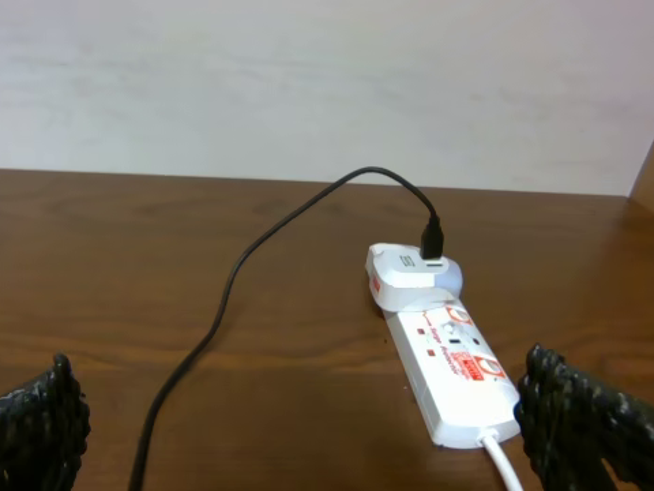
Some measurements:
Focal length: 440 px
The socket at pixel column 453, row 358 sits 31.0 cm from the camera.
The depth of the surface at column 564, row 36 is 56.6 cm.
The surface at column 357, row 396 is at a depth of 30.7 cm.
